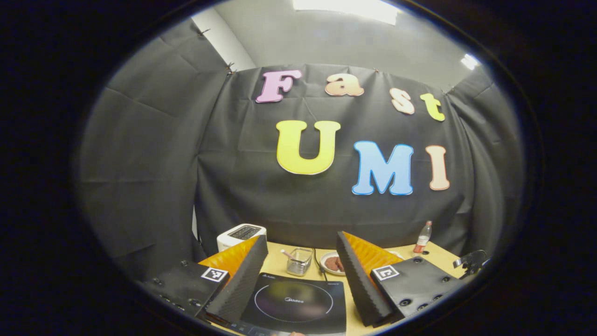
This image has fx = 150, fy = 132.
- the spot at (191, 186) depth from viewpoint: 747 mm
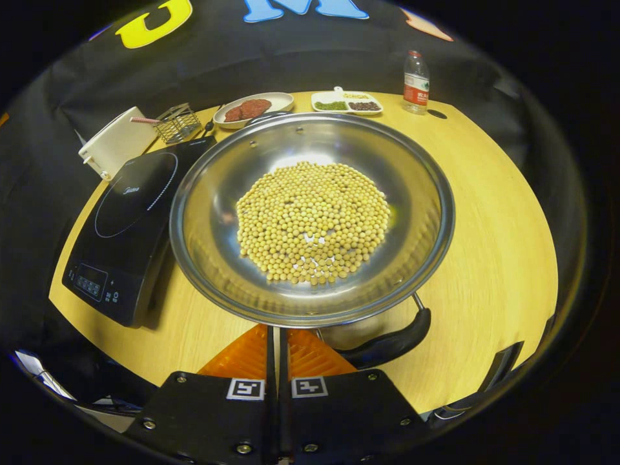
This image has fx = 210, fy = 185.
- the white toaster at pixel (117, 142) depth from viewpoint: 293 mm
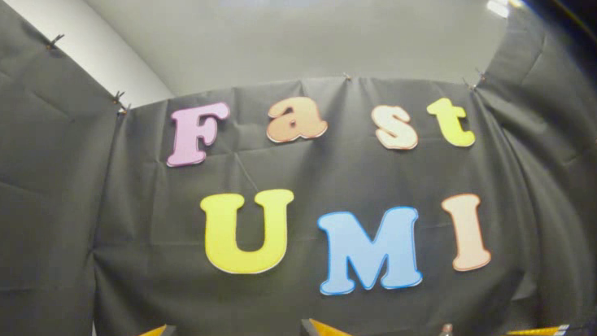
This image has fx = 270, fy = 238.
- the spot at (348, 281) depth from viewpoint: 842 mm
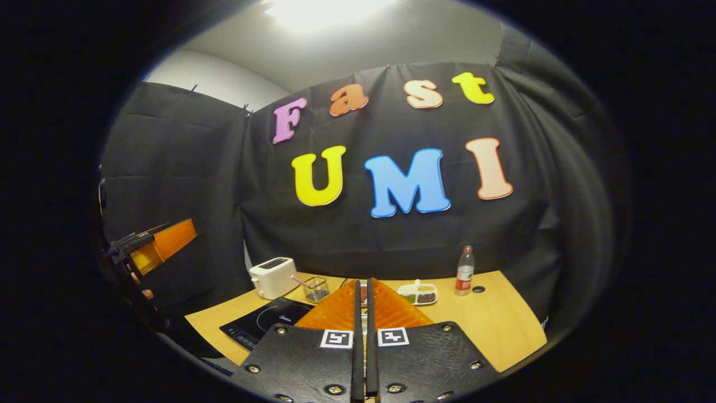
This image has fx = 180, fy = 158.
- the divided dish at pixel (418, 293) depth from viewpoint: 585 mm
